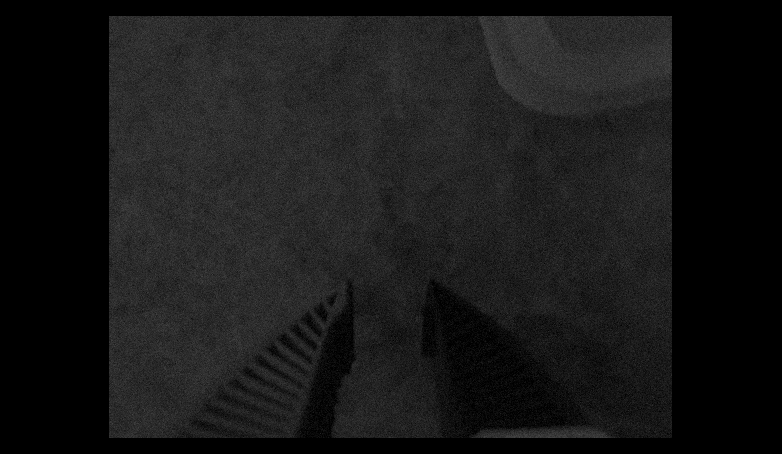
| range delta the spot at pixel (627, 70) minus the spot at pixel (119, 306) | -60 millimetres. |
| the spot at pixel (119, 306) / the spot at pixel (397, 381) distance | 105 millimetres. |
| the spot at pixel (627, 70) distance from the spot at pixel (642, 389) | 82 millimetres. |
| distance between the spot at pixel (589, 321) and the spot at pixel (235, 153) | 130 millimetres. |
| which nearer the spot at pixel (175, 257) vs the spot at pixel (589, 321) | The spot at pixel (589, 321). |
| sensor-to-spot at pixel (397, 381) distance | 147 millimetres. |
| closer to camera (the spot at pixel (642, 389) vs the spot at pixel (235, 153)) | The spot at pixel (642, 389). |
